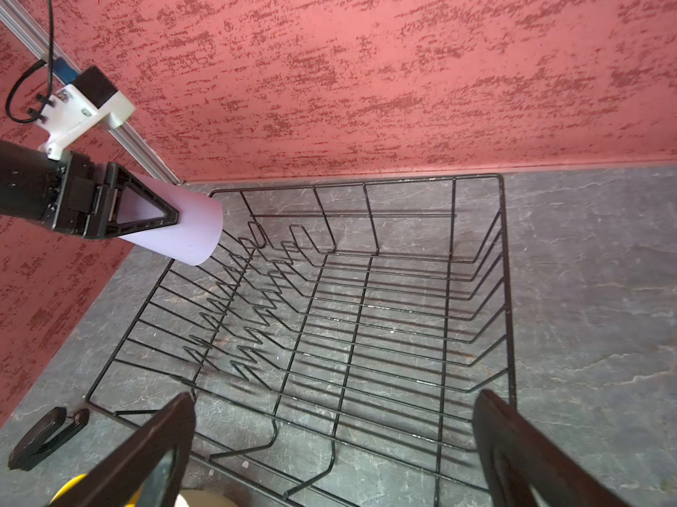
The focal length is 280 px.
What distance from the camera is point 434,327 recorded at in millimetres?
377

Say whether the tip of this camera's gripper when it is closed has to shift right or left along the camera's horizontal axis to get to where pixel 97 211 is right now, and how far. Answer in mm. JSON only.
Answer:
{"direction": "left", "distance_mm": 207}

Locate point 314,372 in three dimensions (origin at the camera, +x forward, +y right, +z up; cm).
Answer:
(39.1, -3.4, -15.2)

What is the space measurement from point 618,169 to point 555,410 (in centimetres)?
34.1

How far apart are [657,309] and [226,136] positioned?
736mm

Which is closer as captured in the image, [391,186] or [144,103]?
[391,186]

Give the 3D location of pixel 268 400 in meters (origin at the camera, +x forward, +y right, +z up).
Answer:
(0.388, -0.095, -0.187)

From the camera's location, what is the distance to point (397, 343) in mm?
380

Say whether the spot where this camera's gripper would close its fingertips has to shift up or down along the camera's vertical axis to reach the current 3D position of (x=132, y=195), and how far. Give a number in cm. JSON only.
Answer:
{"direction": "up", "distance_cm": 10.4}

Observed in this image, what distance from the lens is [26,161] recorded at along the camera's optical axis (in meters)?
0.224

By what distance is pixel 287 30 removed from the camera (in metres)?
0.413

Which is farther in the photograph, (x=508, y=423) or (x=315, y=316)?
(x=315, y=316)

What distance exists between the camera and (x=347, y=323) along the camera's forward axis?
15.83 inches

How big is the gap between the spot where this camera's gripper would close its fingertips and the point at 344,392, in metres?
0.295

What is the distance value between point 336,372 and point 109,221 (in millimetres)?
299

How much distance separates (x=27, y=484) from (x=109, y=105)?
0.553m

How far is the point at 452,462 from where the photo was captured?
30.0 centimetres

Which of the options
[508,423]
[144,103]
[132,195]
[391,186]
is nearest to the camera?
[508,423]

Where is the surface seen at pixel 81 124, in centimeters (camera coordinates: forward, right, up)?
(25.5, -23.9, 11.2)

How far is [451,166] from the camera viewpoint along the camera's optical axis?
53.0 centimetres

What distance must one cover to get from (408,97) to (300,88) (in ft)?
0.599

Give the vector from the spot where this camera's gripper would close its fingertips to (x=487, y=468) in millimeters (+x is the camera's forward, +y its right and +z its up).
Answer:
(-5, 48, -13)

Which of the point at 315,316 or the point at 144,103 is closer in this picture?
the point at 315,316

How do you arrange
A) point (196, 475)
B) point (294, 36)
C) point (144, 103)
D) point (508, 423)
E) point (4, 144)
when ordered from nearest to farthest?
point (508, 423) → point (4, 144) → point (196, 475) → point (294, 36) → point (144, 103)

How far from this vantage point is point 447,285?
1.288 ft

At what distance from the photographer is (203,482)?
1.170 ft

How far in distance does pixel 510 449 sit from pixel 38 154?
0.367m
